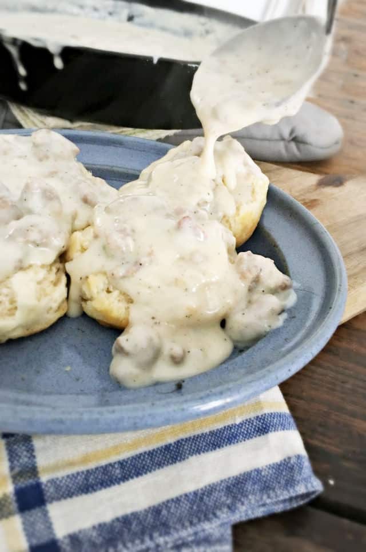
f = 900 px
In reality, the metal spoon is 5.7 centimetres wide.
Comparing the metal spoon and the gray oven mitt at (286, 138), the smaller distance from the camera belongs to the metal spoon.
